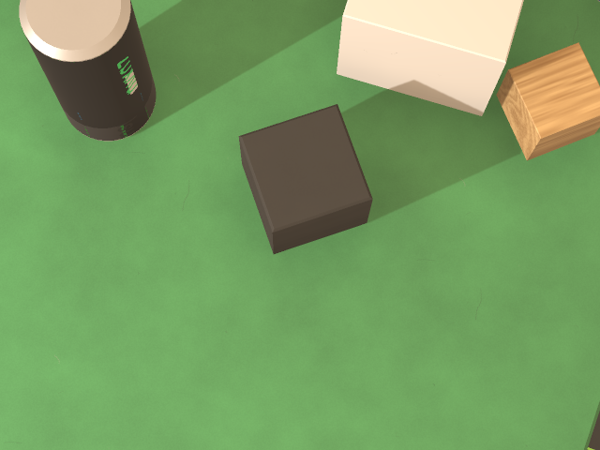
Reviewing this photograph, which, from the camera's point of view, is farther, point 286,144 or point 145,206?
point 145,206

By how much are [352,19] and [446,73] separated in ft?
0.215

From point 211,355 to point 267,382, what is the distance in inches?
1.34

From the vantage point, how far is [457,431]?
2.334ft

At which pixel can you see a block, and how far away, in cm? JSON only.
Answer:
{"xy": [551, 100], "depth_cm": 71.2}

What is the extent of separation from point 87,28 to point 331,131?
14.3cm

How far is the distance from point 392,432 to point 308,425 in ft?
0.148

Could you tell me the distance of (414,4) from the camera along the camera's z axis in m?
0.677

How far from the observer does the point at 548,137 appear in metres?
0.712

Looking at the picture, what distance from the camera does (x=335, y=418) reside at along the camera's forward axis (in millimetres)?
713

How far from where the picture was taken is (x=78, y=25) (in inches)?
24.47

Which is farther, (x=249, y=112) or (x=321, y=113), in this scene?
(x=249, y=112)

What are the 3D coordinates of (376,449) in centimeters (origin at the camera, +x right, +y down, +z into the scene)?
(4.1, 12.0, 70.9)

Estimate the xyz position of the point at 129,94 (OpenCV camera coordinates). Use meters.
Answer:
(-0.089, -0.068, 0.690)

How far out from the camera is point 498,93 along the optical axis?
75.1cm

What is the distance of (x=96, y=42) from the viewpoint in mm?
620

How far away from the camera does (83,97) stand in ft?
2.202
